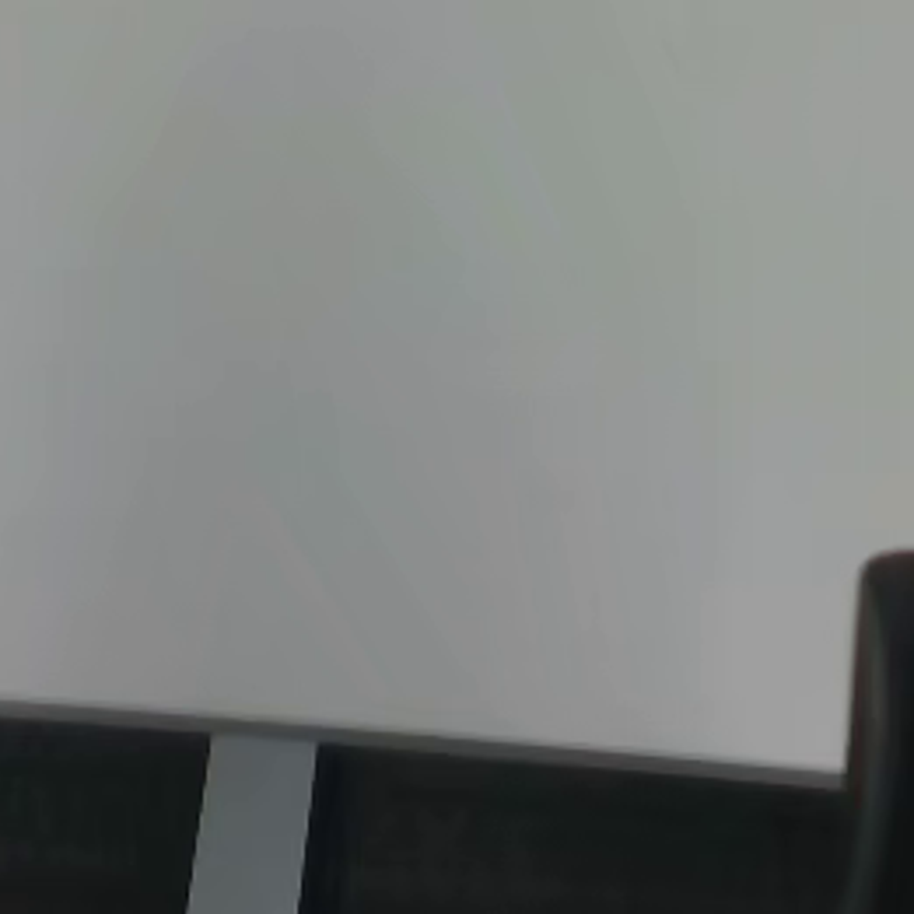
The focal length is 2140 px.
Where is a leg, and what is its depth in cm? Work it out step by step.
Pixel: (246, 880)
Endpoints: (192, 880), (300, 893)
Size in pixels = √((300 − 192)² + (893 − 880)²) = 109 px
True size ≈ 6.2 cm
Distance from the camera = focal length × true size / size in pixels = 2140 × 6.2 / 109 = 121.7 cm
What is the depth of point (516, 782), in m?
1.266
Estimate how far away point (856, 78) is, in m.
0.534
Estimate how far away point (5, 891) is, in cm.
124.1
